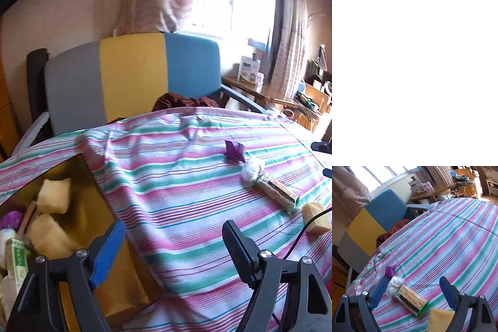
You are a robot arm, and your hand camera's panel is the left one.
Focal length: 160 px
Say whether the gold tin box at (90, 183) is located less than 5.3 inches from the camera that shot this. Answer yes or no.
no
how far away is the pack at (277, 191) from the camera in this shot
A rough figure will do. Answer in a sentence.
The depth is 10 inches.
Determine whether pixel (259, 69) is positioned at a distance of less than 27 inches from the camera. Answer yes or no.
no
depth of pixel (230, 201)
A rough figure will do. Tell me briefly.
Maybe 10 inches.
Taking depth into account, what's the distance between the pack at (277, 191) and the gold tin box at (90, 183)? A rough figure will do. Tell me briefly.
About 15 inches, straight-line.
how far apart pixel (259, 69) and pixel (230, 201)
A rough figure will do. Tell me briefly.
Around 66 inches, point to point.
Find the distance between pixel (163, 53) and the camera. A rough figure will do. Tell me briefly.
30 inches from the camera.
